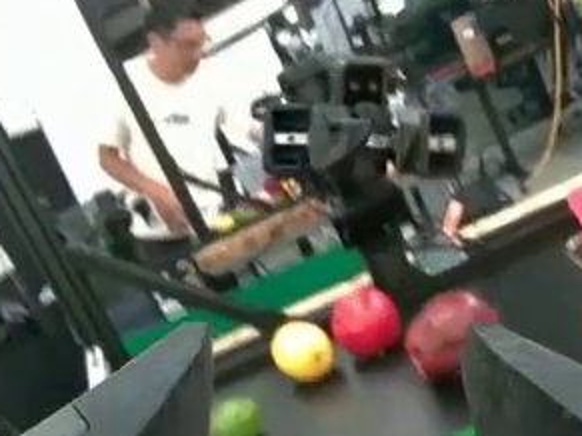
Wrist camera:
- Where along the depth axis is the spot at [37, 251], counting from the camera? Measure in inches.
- 30.0 in
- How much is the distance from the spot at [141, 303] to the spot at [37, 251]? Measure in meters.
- 1.238 m
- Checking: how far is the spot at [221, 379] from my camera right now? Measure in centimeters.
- 78.6 cm
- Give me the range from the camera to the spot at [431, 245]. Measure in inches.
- 31.0 in
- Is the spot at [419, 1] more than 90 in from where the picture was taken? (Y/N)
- Y
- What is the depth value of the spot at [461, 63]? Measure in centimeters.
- 432.7 cm
